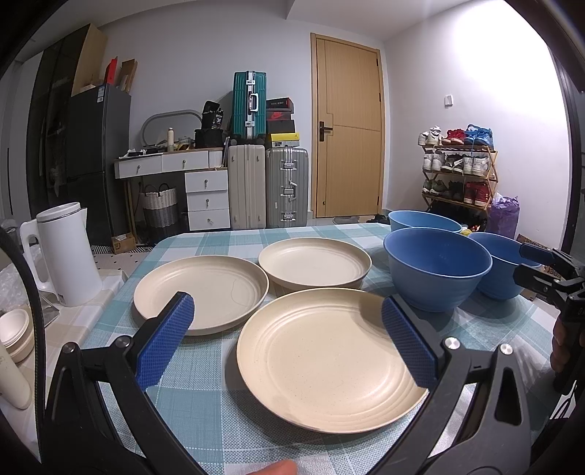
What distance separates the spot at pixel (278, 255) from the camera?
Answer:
The spot at pixel (278, 255) sits about 0.56 m away.
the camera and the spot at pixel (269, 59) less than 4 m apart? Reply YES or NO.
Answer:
YES.
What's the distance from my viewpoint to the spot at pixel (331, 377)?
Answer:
About 0.21 m from the camera.
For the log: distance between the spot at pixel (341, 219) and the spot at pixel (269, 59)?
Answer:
About 2.65 m, straight-line.
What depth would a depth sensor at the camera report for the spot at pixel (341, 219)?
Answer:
The depth is 3.26 m.
